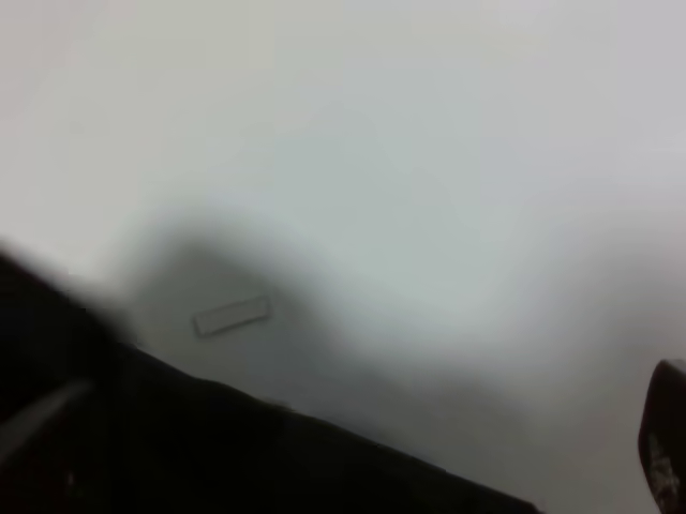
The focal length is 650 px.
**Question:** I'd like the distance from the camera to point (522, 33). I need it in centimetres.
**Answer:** Looks like 27 centimeters.

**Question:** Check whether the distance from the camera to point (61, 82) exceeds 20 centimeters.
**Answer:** yes

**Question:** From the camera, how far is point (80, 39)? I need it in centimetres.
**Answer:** Around 26 centimeters.

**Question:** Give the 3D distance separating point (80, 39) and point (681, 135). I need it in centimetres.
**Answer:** Somewhere around 24 centimeters.

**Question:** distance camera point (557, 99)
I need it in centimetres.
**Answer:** Roughly 27 centimeters.

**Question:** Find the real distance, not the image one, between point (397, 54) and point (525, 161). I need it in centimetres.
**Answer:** Roughly 7 centimeters in a straight line.

